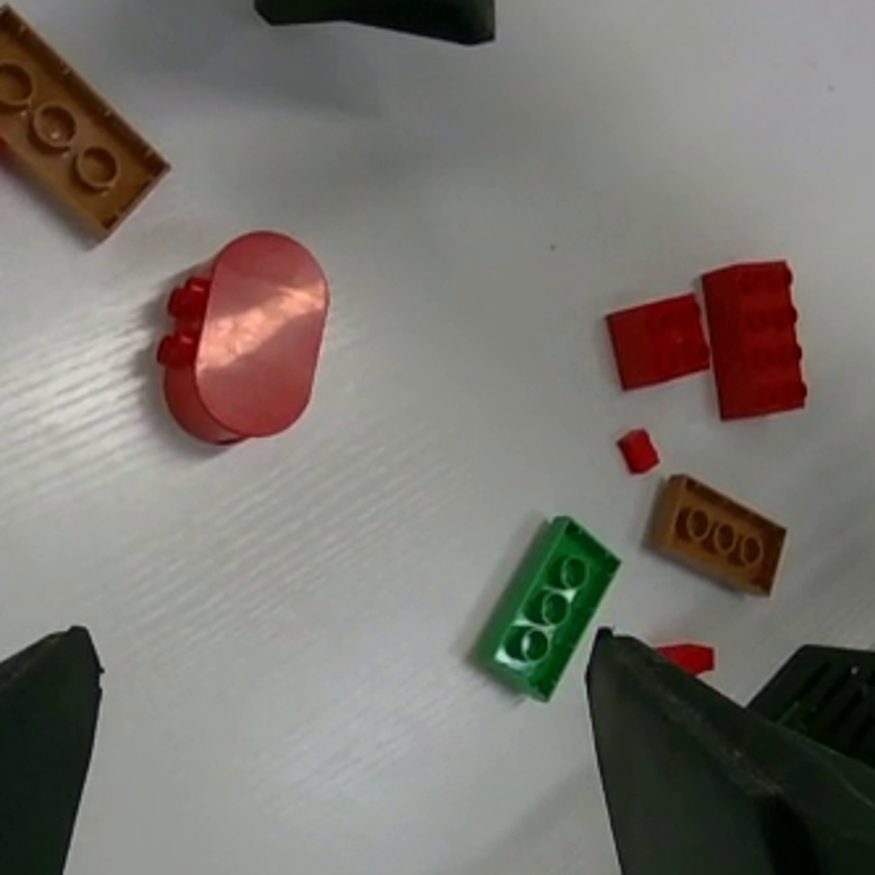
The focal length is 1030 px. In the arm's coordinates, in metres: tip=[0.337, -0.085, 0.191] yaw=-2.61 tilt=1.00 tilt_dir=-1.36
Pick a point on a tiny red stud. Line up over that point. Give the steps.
Tiny red stud: pixel (640, 449)
Where the gripper would land: (99, 625)
Offset right in the image ≈ 0.212 m
Offset up in the image ≈ 0.064 m
Image right, in the arm's axes = (cos(yaw), sin(yaw)) = (cos(-2.61), sin(-2.61)) = (-0.862, -0.507)
Image up, in the arm's axes = (-sin(yaw), cos(yaw)) = (0.507, -0.862)
Move = offset right × image right + offset up × image up = 0.212 × (-0.862, -0.507) + 0.064 × (0.507, -0.862) = (-0.150, -0.163) m
Goal = tip + move = (0.337, -0.085) + (-0.150, -0.163) = (0.187, -0.248) m
Length of the move = √((-0.150)² + (-0.163)²) = 0.222 m
Already lined up (within 0.02 m)? 0.222 ≥ 0.02, so no
